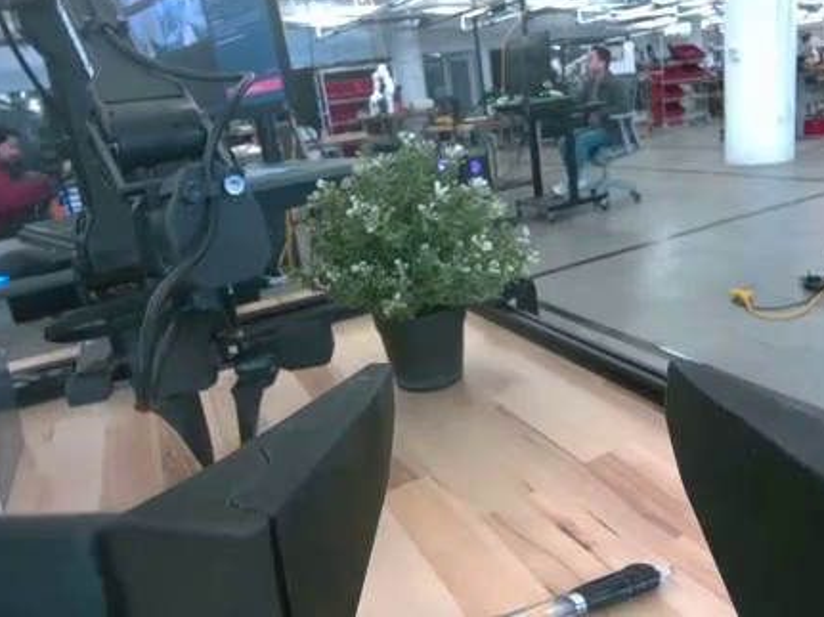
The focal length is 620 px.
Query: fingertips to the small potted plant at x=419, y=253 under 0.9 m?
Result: Yes.
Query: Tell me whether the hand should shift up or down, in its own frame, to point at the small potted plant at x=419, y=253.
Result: Down.
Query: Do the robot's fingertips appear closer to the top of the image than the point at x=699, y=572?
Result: Yes.
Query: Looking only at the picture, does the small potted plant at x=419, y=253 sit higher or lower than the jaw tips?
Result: Higher.
